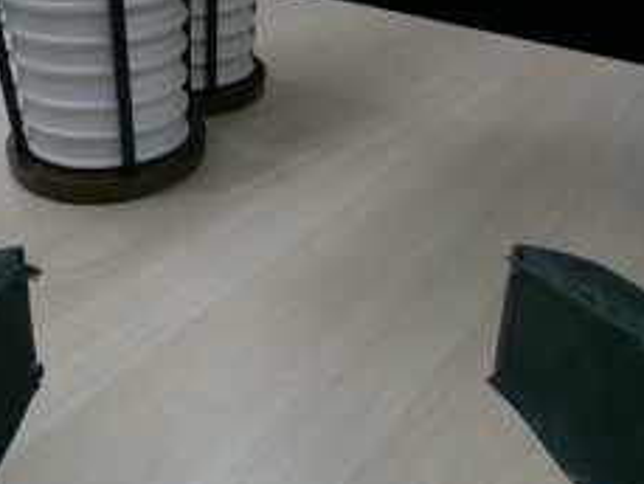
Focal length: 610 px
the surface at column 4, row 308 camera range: 8 centimeters
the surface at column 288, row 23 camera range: 52 centimeters
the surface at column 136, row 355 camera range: 21 centimeters
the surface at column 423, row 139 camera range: 36 centimeters
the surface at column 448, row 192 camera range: 32 centimeters
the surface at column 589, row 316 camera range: 8 centimeters
